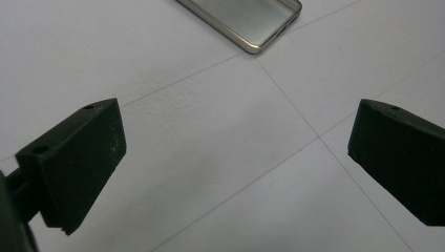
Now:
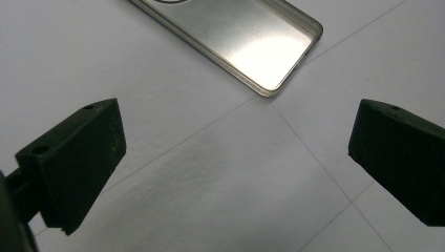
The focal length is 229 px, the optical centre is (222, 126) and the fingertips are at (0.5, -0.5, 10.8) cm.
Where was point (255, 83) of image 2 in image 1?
[242, 38]
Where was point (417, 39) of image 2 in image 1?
[382, 23]
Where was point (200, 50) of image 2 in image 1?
[196, 12]
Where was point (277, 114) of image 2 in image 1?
[260, 67]
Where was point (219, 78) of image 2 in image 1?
[212, 34]
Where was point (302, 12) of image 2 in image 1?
out of view
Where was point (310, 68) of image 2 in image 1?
[290, 37]
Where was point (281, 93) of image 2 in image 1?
[265, 53]
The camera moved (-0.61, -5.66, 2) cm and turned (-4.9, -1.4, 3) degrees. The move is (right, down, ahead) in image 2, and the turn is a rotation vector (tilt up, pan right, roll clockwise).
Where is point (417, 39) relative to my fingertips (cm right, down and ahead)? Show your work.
In image 1: (382, 23)
Lens distortion: small
With the camera's turn undone = (382, 23) rotated by (4.9, 1.4, -3) degrees = (392, -13)
Parallax in y = -13 - 39 = -52 px
Pixels from centre = -13 - 126 = -139 px
Depth = (focal length × move down - pixels from centre × move ahead) / parallax = (229 × (-5.66) - (-139) × 2) / (-52) = (-1296.14 - (-278)) / (-52) = -1018.14 / (-52) = 19.6 cm
Right of the camera ≈ 16.9 cm
Down from the camera ≈ -7.5 cm
From the fingertips = (right, down, depth) - fingertips = (16.9, -7.5, 19.6) - (0.5, -0.5, 10.8) = (16.4, -7.0, 8.8) cm
Between the fingers? no
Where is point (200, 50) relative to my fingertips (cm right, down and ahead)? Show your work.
In image 1: (196, 12)
Lens distortion: small
With the camera's turn undone = (196, 12) rotated by (4.9, 1.4, -3) degrees = (194, -12)
Parallax in y = -12 - 50 = -62 px
Pixels from centre = -12 - 126 = -138 px
Depth = (focal length × move down - pixels from centre × move ahead) / parallax = (229 × (-5.66) - (-138) × 2) / (-62) = (-1296.14 - (-276)) / (-62) = -1020.14 / (-62) = 16.5 cm
Right of the camera = (x - centre x) × depth / focal length = (200 - 222) × 16.5 / 229 = -1.6 cm
Down from the camera = (y - centre y) × depth / focal length = (50 - 126) × 16.5 / 229 = -5.5 cm
From the fingertips = (right, down, depth) - fingertips = (-1.6, -5.5, 16.5) - (0.5, -0.5, 10.8) = (-2.1, -5.0, 5.7) cm
Between the fingers? no
